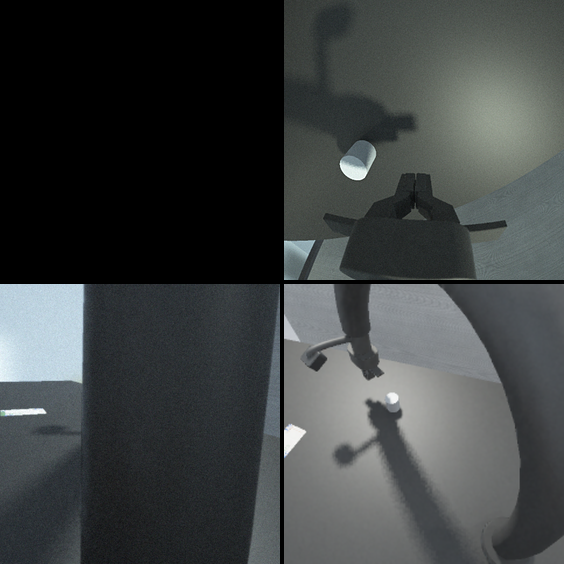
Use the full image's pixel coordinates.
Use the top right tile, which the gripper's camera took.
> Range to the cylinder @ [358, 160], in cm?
15.6cm.
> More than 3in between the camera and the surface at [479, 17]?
Yes.
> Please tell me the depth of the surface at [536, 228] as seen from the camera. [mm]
361mm.
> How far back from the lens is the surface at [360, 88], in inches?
6.3in.
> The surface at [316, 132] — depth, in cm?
18.4cm.
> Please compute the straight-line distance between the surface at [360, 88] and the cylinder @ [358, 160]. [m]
0.081m.
